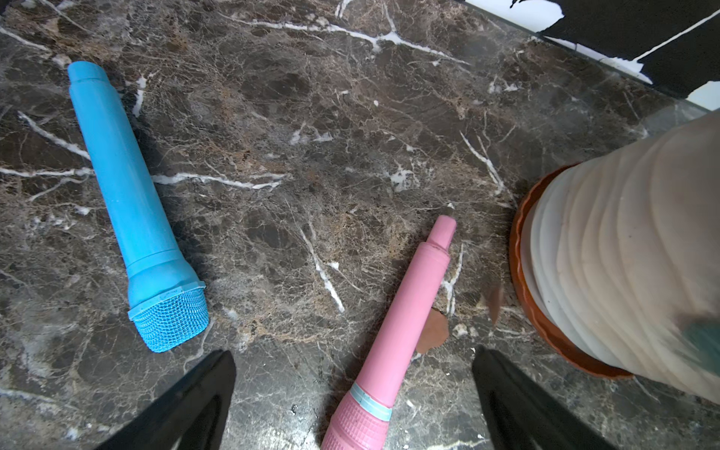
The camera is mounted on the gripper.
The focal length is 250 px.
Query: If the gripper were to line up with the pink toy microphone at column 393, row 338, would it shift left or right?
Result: right
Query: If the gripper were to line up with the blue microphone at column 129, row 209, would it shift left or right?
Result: left
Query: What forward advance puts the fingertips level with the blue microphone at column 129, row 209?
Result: 112 millimeters
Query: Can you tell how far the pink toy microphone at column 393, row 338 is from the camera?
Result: 215 millimeters
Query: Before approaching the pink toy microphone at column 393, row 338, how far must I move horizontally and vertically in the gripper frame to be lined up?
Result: 34 millimeters to the right, 95 millimeters down
